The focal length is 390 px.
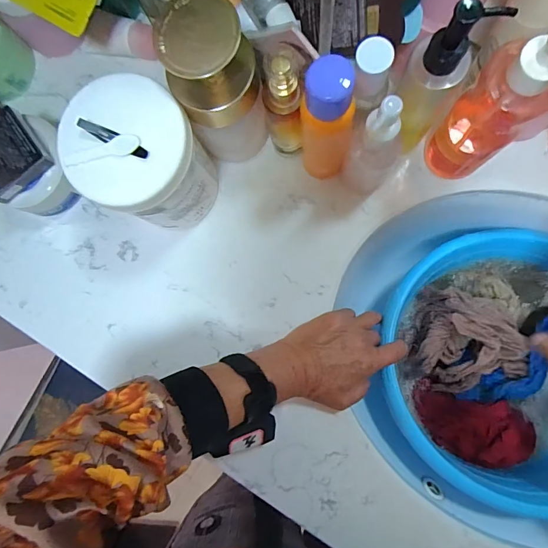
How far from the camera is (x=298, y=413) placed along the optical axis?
1.413ft

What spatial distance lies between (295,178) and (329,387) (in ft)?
0.76

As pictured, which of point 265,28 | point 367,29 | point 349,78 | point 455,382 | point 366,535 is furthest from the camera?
point 455,382

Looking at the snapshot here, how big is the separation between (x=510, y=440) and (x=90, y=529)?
0.47m

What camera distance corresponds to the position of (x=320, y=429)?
1.402 ft

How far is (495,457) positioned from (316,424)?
0.23 metres

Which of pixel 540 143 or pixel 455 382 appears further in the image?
pixel 455 382

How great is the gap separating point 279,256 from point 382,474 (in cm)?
26.5

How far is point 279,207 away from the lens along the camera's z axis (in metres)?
0.44

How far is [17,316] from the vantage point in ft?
1.55

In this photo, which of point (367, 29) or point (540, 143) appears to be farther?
point (540, 143)

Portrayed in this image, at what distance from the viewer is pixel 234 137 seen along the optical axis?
402 millimetres

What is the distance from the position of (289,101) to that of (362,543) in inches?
17.92

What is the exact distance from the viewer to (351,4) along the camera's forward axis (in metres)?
0.32

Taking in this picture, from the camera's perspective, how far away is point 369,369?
0.40 metres

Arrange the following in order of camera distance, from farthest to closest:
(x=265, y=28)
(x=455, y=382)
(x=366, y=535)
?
(x=455, y=382) > (x=366, y=535) > (x=265, y=28)

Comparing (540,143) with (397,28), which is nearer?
(397,28)

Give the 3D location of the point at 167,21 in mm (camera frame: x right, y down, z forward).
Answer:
(-80, -187, 293)

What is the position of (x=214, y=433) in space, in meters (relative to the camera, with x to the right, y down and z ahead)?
(-0.052, 0.138, 0.328)

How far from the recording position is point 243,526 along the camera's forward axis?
0.47 meters

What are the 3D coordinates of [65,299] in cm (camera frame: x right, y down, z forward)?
(-25.5, 3.2, 46.4)

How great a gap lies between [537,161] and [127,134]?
1.374ft

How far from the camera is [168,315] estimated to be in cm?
45.3
